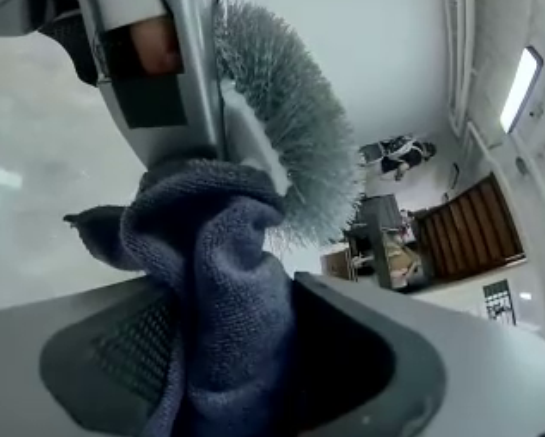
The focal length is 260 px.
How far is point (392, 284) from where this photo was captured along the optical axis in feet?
11.581

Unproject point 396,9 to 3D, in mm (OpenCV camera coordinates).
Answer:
(1409, -2101, 2064)

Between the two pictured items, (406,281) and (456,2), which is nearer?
(456,2)

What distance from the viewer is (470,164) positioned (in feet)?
13.050

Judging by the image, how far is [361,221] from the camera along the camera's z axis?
144.27 inches

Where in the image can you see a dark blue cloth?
(207,307)

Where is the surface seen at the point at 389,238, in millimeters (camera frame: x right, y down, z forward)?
(1614, 318, 3589)

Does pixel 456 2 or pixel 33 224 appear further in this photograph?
pixel 456 2

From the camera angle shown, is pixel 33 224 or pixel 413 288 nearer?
pixel 33 224

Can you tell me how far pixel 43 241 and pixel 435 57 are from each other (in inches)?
161.96

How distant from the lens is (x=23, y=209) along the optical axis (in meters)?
0.723

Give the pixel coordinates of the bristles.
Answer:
[294,109]

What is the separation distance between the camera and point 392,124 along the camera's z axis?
3.917 meters

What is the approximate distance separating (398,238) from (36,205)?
4.021 metres

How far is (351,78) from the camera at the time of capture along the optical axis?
9.753 feet

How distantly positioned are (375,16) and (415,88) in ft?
4.684

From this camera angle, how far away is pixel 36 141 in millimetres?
771

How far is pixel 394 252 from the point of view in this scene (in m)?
3.438

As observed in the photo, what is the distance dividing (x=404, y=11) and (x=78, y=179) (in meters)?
3.272
